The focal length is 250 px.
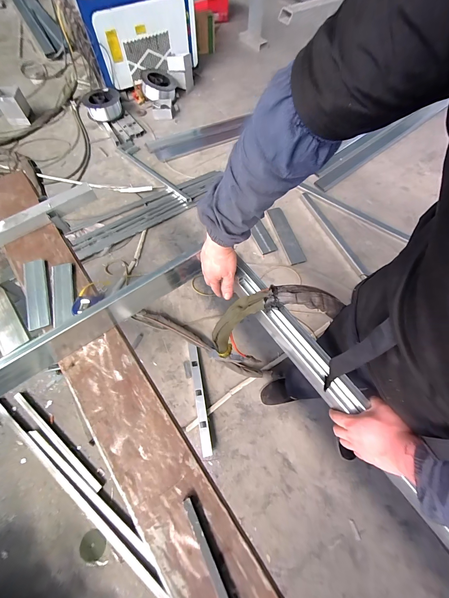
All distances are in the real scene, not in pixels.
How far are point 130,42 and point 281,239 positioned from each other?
1.967 m

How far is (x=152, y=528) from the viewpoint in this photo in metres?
0.451

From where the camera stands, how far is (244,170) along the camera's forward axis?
35.8 cm

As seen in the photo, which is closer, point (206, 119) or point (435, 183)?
point (435, 183)

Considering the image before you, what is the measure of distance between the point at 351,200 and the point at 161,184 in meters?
1.295

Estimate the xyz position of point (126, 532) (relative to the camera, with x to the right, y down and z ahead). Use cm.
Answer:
(-37.3, 88.9, 94.2)

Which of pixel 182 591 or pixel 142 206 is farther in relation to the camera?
pixel 142 206

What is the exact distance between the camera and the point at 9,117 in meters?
1.857

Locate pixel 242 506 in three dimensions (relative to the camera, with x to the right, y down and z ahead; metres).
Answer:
(0.073, 0.851, 1.012)

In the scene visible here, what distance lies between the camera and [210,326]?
4.320ft

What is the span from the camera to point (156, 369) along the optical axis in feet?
3.999

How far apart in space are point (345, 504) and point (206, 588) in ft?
2.798

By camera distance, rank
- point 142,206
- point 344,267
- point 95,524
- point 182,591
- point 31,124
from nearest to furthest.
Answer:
point 182,591 < point 95,524 < point 344,267 < point 142,206 < point 31,124

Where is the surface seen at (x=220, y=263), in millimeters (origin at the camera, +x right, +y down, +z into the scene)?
(-8, -73, 513)

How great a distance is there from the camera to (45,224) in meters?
0.711

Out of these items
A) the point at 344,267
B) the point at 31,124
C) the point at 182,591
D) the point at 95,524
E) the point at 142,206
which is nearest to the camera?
the point at 182,591

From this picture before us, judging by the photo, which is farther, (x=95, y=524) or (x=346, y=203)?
(x=346, y=203)

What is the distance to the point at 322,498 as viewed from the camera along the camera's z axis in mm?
1022

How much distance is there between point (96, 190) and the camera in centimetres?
164.8

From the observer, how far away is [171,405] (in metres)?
1.197

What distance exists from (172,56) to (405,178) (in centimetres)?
209.1

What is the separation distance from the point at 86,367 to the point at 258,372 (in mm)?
805

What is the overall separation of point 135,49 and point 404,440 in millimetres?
2846
